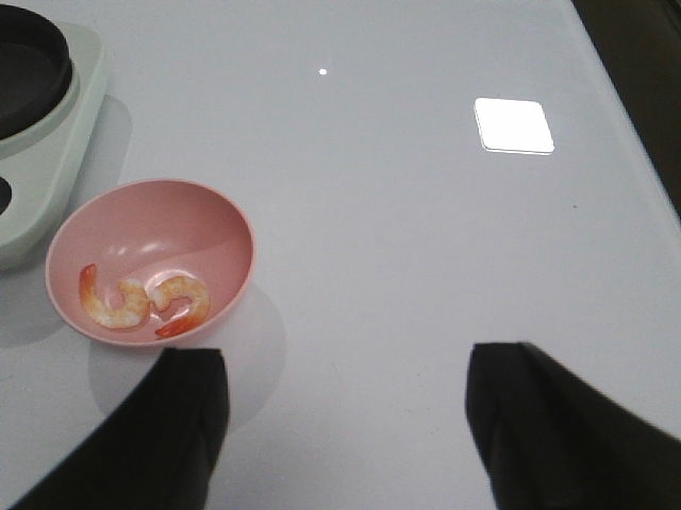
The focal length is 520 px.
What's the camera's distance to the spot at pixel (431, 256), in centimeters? 44.5 cm
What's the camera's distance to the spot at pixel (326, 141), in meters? 0.510 m
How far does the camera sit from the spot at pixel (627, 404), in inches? 15.2 in
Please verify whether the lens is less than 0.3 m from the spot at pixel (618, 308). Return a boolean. false
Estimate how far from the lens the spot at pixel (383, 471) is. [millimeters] 347 mm
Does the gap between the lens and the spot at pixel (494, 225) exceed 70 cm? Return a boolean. false
